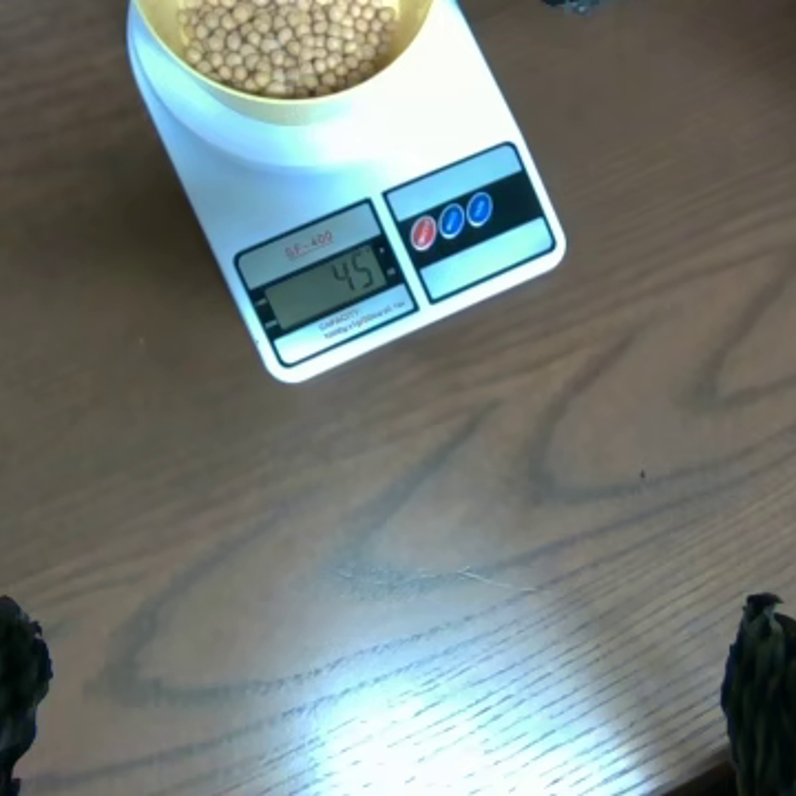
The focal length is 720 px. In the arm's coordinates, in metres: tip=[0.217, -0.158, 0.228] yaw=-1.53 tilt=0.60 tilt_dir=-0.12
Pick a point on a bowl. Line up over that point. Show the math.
Bowl: pixel (281, 111)
Where the gripper would land: (333, 542)
Gap right in the image ≈ -0.025 m
Gap up in the image ≈ 0.165 m
Image right, in the arm's axes = (cos(yaw), sin(yaw)) = (cos(-1.53), sin(-1.53)) = (0.041, -0.999)
Image up, in the arm's axes = (-sin(yaw), cos(yaw)) = (0.999, 0.041)
Move = gap right × image right + gap up × image up = -0.025 × (0.041, -0.999) + 0.165 × (0.999, 0.041) = (0.164, 0.032) m
Target = tip + move = (0.217, -0.158) + (0.164, 0.032) = (0.381, -0.126) m
Length of the move = √(0.164² + 0.032²) = 0.167 m
Lined up before moving (within 0.02 m)? 0.167 ≥ 0.02, so no
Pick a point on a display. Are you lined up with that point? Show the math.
Display: pixel (346, 277)
Where the gripper would land: (333, 542)
Gap right in the image ≈ 0.003 m
Gap up in the image ≈ 0.119 m
Image right, in the arm's axes = (cos(yaw), sin(yaw)) = (cos(-1.53), sin(-1.53)) = (0.041, -0.999)
Image up, in the arm's axes = (-sin(yaw), cos(yaw)) = (0.999, 0.041)
Move = gap right × image right + gap up × image up = 0.003 × (0.041, -0.999) + 0.119 × (0.999, 0.041) = (0.119, 0.002) m
Target = tip + move = (0.217, -0.158) + (0.119, 0.002) = (0.336, -0.156) m
Length of the move = √(0.119² + 0.002²) = 0.119 m
Lined up (within 0.02 m)? 0.119 ≥ 0.02, so no
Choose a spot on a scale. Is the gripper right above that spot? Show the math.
Scale: pixel (374, 211)
Where the gripper would land: (333, 542)
Gap right in the image ≈ 0.015 m
Gap up in the image ≈ 0.149 m
Image right, in the arm's axes = (cos(yaw), sin(yaw)) = (cos(-1.53), sin(-1.53)) = (0.041, -0.999)
Image up, in the arm's axes = (-sin(yaw), cos(yaw)) = (0.999, 0.041)
Move = gap right × image right + gap up × image up = 0.015 × (0.041, -0.999) + 0.149 × (0.999, 0.041) = (0.149, -0.009) m
Target = tip + move = (0.217, -0.158) + (0.149, -0.009) = (0.366, -0.167) m
Length of the move = √(0.149² + (-0.009)²) = 0.149 m
Lined up (within 0.02 m)? 0.149 ≥ 0.02, so no
